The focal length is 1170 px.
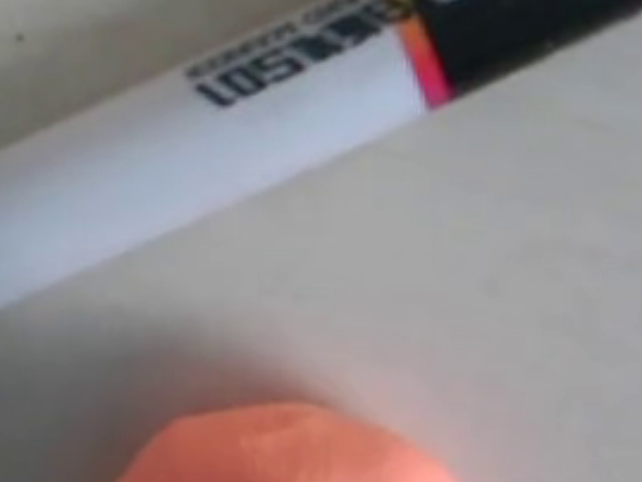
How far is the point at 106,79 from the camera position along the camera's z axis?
0.129 metres

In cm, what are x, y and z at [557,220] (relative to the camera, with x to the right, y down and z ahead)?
(2.6, -0.2, 13.1)

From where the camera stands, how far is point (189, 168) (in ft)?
0.386

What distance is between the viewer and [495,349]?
0.134m

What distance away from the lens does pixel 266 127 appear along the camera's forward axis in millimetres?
116

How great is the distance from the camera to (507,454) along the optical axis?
0.450 ft

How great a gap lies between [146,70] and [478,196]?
39 millimetres

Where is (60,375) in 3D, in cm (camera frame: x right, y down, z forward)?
(-3.0, 1.6, 13.6)

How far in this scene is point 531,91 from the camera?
0.128 meters

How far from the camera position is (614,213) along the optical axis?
0.131 m

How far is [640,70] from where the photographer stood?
0.128 meters

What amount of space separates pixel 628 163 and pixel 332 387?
0.041 m

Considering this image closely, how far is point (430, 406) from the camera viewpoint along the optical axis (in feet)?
0.446

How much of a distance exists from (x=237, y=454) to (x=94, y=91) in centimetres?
4.3

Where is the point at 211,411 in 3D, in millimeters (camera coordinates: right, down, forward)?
(-13, 20, 136)

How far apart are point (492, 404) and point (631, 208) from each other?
0.027 meters

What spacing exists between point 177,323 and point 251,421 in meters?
0.016
